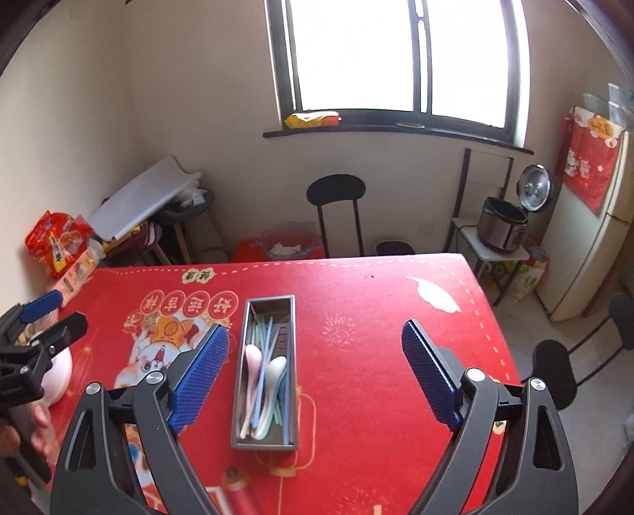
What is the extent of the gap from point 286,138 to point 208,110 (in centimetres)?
43.0

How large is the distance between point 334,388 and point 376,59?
1.35m

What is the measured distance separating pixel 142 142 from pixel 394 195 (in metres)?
1.46

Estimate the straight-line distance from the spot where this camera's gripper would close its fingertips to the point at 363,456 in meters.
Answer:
0.29

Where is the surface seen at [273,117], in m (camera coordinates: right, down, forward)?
(-0.187, -0.684, 0.996)

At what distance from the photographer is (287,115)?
41.27 inches

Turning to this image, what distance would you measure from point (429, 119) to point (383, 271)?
103.6cm

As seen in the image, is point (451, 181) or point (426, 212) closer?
point (451, 181)

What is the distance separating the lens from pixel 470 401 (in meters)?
0.06

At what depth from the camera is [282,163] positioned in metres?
1.14

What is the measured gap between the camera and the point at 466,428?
1.87 inches

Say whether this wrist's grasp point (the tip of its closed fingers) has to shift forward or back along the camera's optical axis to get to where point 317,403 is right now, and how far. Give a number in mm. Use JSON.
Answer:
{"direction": "forward", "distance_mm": 213}

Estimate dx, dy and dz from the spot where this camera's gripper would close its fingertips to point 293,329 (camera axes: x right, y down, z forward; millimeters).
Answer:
(-34, 77, 279)

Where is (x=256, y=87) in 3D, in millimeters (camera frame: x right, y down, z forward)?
(-261, -814, 900)

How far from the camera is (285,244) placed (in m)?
1.32

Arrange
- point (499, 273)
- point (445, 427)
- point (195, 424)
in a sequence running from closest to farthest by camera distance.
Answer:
point (445, 427) < point (195, 424) < point (499, 273)

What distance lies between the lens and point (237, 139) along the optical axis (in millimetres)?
1058

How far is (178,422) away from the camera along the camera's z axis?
0.06 meters

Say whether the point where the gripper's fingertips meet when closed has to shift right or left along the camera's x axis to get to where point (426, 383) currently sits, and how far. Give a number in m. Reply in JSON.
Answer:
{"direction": "right", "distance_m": 0.046}

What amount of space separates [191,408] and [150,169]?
1324 millimetres

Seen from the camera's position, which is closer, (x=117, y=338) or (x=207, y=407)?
(x=207, y=407)

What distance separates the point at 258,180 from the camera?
3.922 feet

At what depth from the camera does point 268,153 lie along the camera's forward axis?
3.625ft

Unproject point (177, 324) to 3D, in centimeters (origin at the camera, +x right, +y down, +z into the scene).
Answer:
(-30.5, 13.8, 47.9)

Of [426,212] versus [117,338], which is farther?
[426,212]

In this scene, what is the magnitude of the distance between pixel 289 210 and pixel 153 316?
942 millimetres

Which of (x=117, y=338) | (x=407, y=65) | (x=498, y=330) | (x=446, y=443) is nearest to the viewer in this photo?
(x=446, y=443)
